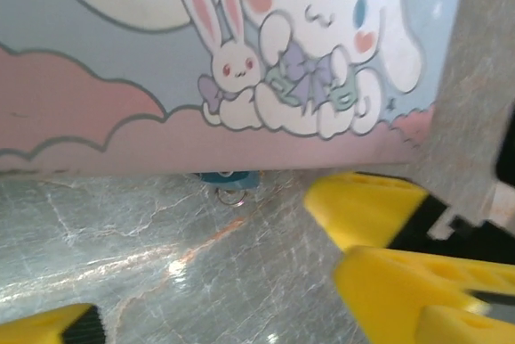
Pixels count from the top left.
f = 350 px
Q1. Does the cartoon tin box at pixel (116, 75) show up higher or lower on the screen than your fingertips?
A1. higher

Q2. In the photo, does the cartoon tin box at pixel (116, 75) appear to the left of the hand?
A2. yes

